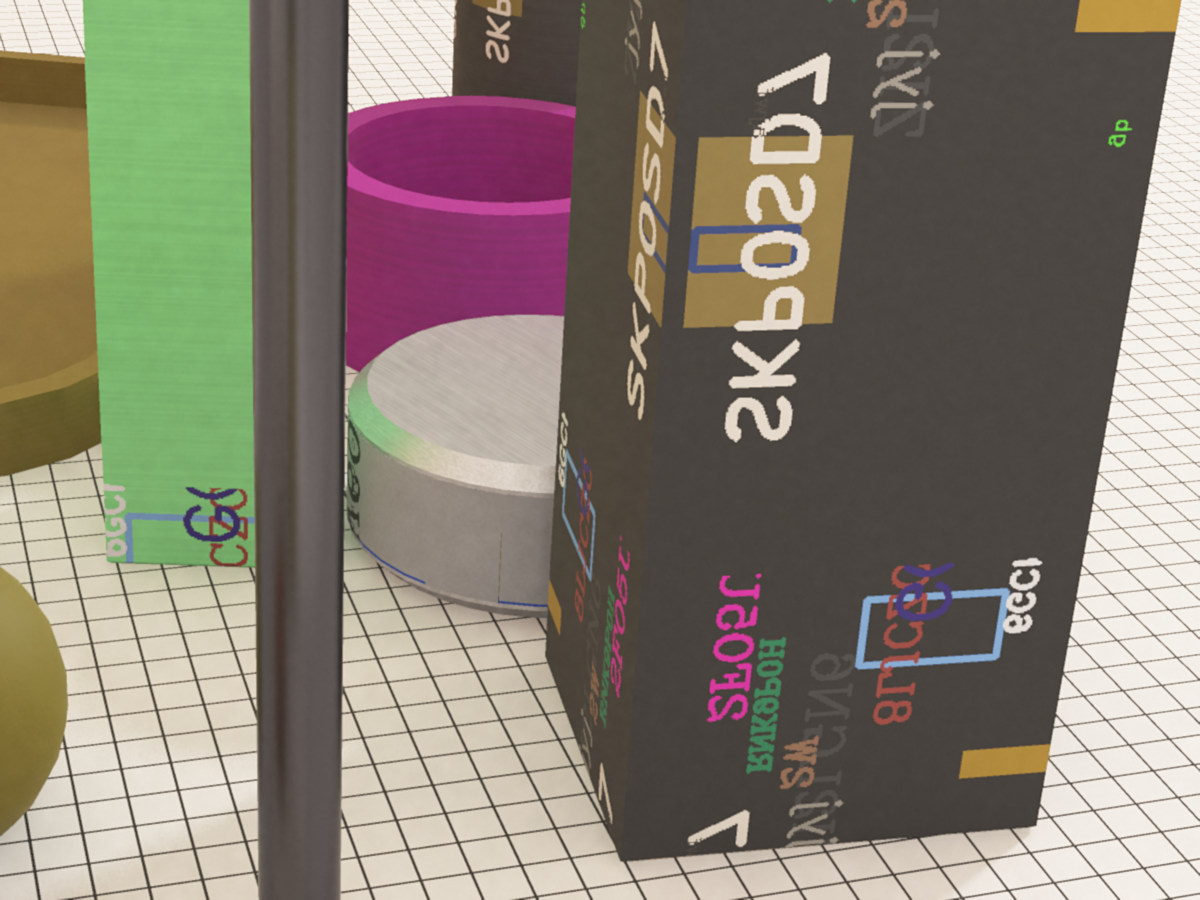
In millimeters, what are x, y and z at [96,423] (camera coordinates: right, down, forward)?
(-116, -6, 519)

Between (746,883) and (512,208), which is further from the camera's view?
(512,208)

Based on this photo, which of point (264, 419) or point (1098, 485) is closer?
point (264, 419)

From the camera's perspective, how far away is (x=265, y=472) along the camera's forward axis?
0.949 feet

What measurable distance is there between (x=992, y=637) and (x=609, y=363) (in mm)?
81

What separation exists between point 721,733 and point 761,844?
2.6cm

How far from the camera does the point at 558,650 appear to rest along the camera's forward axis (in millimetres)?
434

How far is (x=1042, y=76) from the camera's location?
340 mm

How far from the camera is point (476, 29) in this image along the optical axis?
24.67 inches

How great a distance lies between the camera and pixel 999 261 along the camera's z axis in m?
0.352

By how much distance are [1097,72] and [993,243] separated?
3.0cm

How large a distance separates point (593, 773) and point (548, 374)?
4.32 inches

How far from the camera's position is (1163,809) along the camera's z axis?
0.414 metres

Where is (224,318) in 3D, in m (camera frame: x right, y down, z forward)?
(-0.075, -0.026, 0.448)

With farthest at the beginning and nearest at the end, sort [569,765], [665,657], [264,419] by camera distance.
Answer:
[569,765]
[665,657]
[264,419]

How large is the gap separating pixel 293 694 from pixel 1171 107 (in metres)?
0.588

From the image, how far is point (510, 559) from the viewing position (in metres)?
0.453

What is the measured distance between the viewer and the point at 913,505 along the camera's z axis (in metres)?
0.369

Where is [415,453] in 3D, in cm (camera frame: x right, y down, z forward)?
(-3.7, 0.1, 45.4)

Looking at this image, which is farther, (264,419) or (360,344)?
(360,344)

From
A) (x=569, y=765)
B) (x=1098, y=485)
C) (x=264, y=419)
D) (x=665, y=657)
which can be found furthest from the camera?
(x=1098, y=485)

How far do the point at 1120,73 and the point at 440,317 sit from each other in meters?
0.239

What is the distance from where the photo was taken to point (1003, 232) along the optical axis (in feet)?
1.148
